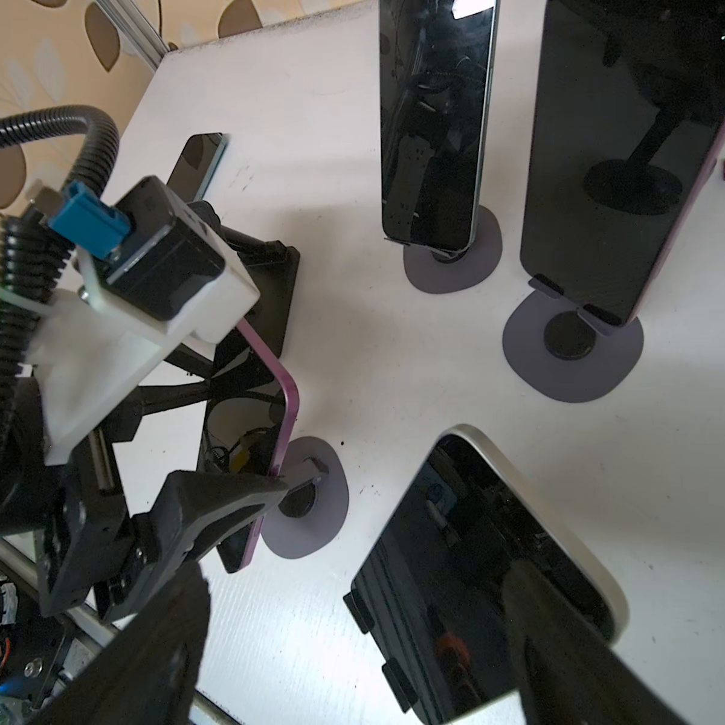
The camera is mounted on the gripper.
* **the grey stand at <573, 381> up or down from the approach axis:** down
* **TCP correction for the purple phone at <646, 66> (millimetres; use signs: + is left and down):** -96, -107
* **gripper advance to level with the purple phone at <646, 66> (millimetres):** 98
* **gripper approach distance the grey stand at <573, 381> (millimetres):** 175
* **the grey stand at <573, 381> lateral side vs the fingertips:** right
